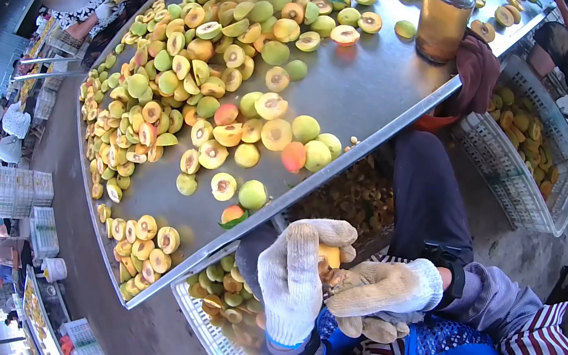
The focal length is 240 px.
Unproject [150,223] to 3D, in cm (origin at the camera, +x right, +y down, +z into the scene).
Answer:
(-35.4, 11.8, 55.3)

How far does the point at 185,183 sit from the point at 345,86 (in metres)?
0.42

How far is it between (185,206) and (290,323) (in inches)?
18.36

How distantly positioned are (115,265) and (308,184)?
26.51 inches

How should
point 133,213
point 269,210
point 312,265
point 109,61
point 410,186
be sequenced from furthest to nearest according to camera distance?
point 109,61, point 133,213, point 269,210, point 410,186, point 312,265

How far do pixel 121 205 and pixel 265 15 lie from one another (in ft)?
2.29

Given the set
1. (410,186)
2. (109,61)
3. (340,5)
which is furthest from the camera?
(109,61)

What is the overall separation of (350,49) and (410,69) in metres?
0.14

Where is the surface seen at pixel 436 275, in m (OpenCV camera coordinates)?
(0.154, 0.096, 0.189)

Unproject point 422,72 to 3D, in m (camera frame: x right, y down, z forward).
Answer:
(0.304, -0.234, 0.425)

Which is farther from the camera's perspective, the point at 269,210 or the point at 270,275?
the point at 269,210

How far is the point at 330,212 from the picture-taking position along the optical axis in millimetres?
727

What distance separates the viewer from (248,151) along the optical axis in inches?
19.36

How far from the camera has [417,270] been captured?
20.0cm

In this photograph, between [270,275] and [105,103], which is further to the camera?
[105,103]

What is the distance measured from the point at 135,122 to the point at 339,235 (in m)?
0.58

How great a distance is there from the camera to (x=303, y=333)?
196 mm

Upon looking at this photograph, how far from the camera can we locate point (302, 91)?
0.49 meters

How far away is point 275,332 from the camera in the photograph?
19.8cm

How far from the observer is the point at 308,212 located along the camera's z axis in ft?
2.42

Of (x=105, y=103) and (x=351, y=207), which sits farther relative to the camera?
(x=105, y=103)

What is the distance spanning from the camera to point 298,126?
446 mm

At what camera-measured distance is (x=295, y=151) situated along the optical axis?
0.43 metres
